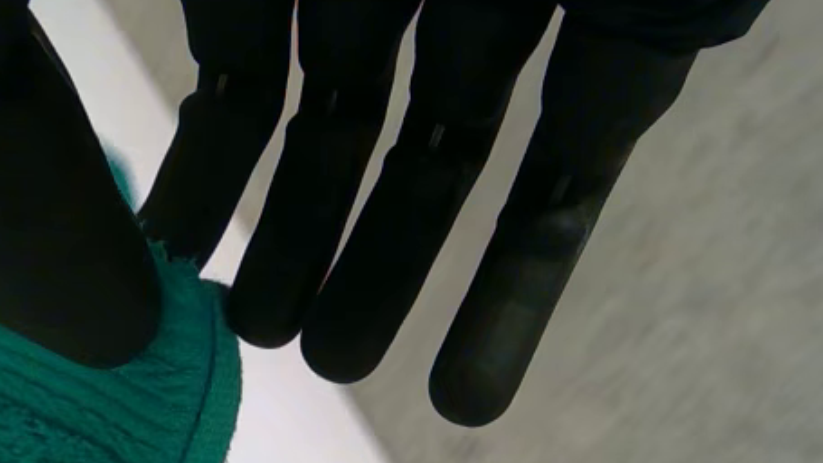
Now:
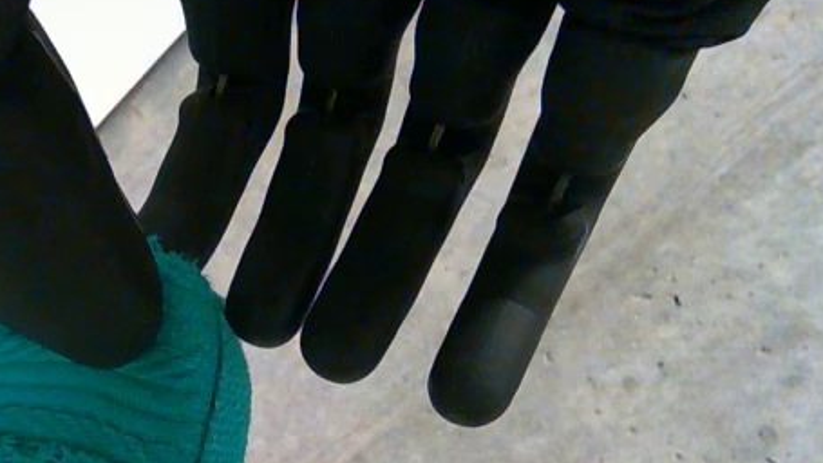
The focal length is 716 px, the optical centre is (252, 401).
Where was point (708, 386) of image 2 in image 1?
[794, 145]
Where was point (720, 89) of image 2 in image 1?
out of view
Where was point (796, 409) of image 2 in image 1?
out of view
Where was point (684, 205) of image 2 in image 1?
out of view
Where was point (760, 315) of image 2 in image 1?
out of view
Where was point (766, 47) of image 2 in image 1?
out of view
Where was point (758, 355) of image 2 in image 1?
out of view
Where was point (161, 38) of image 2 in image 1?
out of view
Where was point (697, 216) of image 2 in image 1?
out of view
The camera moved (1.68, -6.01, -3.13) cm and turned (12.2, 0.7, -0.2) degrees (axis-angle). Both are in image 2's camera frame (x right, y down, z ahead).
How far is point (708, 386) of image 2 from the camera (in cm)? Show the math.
In image 1: (794, 145)
Lens distortion: too large to triangulate
Depth ~ 57.7 cm
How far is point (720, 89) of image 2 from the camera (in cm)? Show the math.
In image 1: out of view, so can't triangulate
Depth ~ 60.6 cm
